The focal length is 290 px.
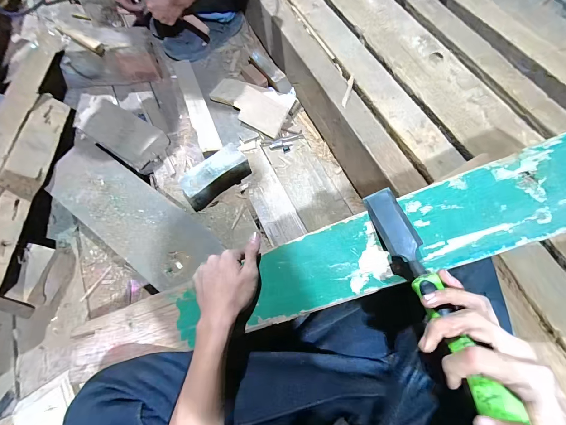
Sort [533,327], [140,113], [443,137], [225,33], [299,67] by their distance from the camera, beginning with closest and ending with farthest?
[533,327] → [443,137] → [299,67] → [140,113] → [225,33]

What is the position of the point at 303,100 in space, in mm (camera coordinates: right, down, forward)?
(55, -297, 761)

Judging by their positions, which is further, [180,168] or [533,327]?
[180,168]

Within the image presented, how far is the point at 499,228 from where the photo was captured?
0.31 metres

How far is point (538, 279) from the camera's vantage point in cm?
43.4

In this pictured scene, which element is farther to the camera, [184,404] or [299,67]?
[299,67]

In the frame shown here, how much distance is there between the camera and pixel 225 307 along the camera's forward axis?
14.42 inches

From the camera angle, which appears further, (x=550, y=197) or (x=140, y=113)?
(x=140, y=113)

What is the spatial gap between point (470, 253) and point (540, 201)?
89 mm

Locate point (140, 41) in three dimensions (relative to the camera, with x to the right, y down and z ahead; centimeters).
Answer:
(-39.0, -46.7, 78.4)

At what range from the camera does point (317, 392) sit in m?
0.40

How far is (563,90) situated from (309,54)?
0.54 meters

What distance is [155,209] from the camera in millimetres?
595

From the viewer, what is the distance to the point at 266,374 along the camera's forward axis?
15.68 inches

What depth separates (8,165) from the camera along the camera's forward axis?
57.4cm

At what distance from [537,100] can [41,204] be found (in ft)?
3.65

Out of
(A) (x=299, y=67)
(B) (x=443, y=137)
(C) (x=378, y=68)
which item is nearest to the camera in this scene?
(B) (x=443, y=137)

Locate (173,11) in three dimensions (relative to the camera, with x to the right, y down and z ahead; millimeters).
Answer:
(-287, -524, 746)

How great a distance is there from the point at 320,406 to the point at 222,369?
0.498 ft

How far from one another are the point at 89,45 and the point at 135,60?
108mm

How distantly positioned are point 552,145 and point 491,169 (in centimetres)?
6.3

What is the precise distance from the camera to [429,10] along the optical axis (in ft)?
2.45

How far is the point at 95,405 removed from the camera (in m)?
0.34
